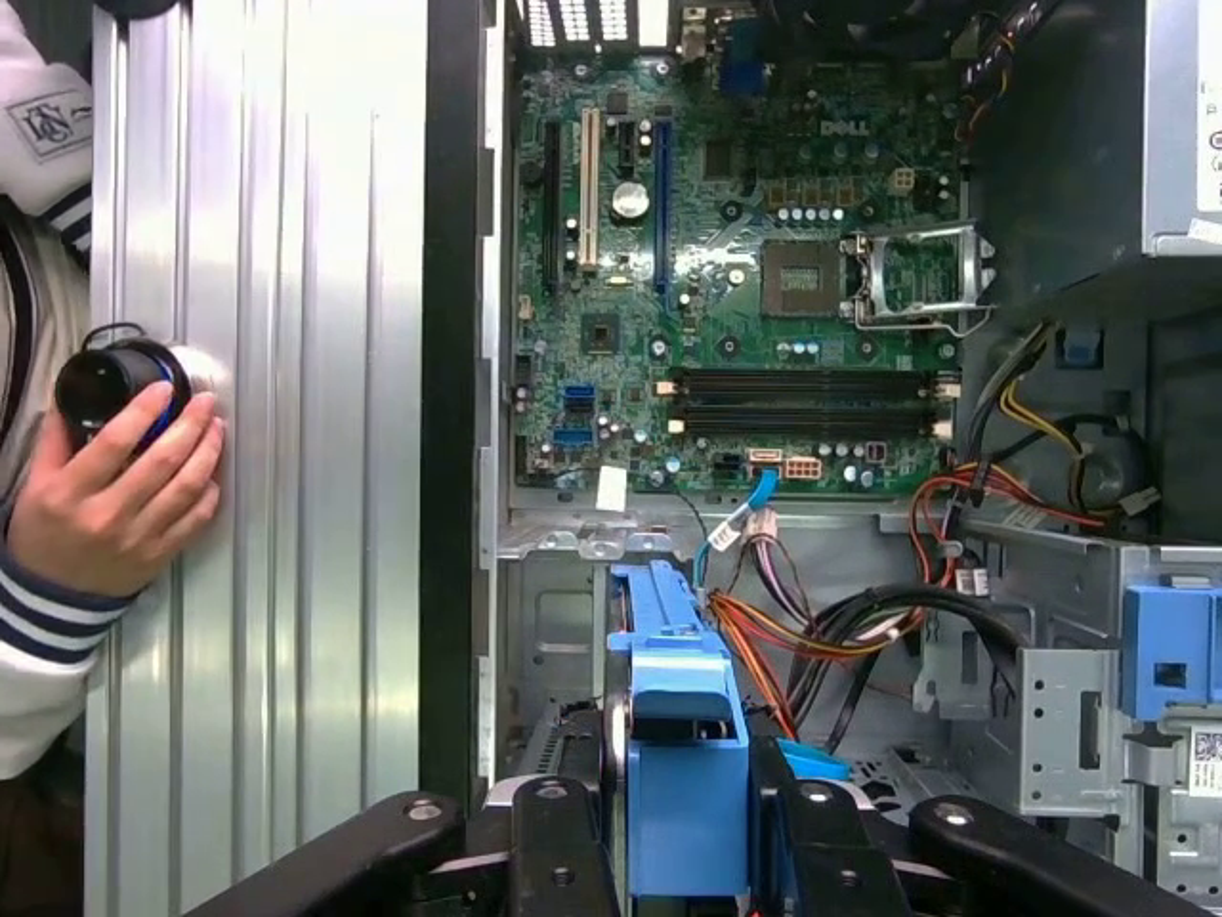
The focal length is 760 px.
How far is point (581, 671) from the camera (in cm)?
43.5
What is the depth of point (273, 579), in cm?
44.6
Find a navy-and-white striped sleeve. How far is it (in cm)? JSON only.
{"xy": [41, 633], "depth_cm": 41.5}
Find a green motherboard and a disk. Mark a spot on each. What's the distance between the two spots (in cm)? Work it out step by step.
Green motherboard: pixel (764, 287), depth ~ 41.2 cm
Disk: pixel (686, 763), depth ~ 13.1 cm
Difference across the image ~ 16.6 cm
Depth difference = 41.2 - 13.1 = 28.1 cm
Total distance = sqrt(difference across the image**2 + depth difference**2) = sqrt(16.6**2 + 28.1**2) = 32.6 cm
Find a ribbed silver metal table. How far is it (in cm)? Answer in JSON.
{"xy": [287, 381], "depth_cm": 44.7}
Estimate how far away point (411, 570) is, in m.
0.441
